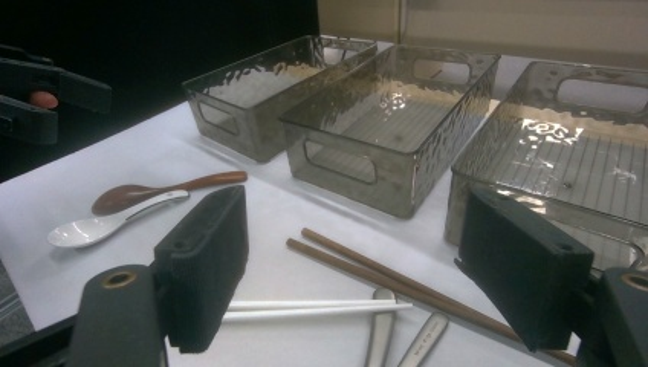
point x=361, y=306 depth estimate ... 25.1 cm.
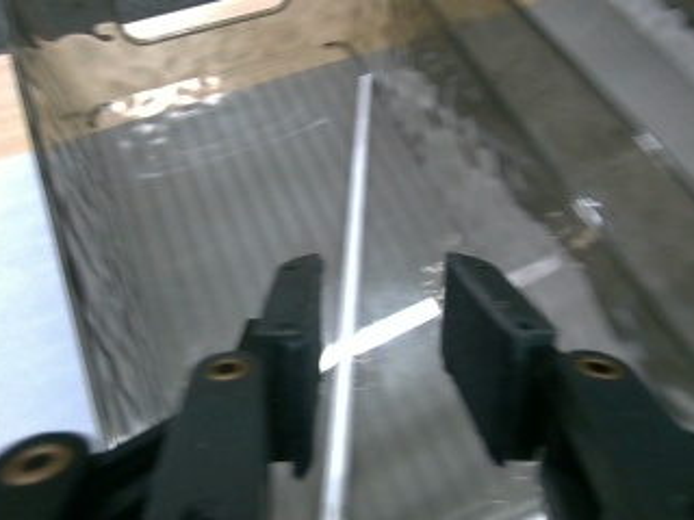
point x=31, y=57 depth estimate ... 18.0 cm.
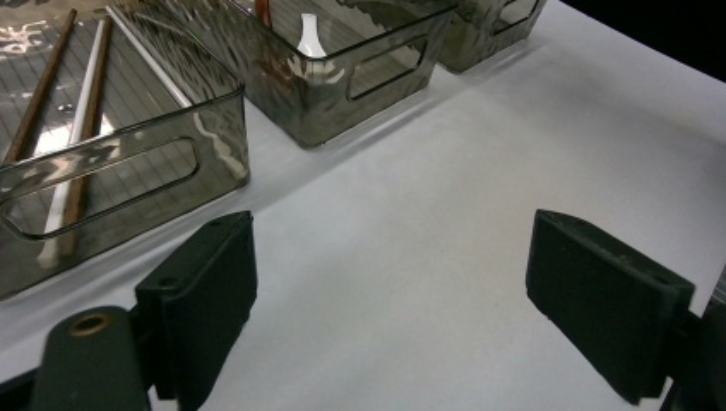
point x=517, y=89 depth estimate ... 36.9 cm.
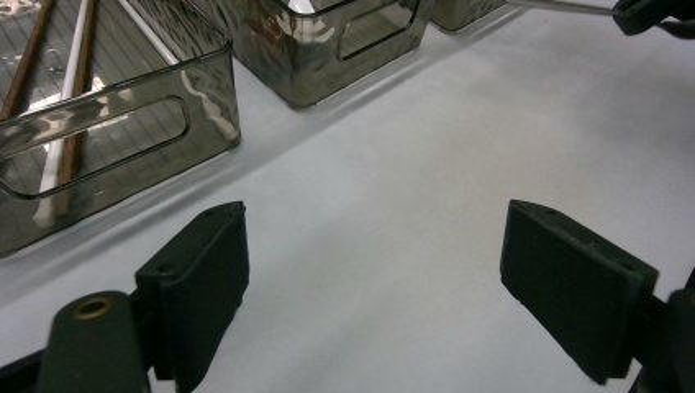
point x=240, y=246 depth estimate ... 9.0 cm.
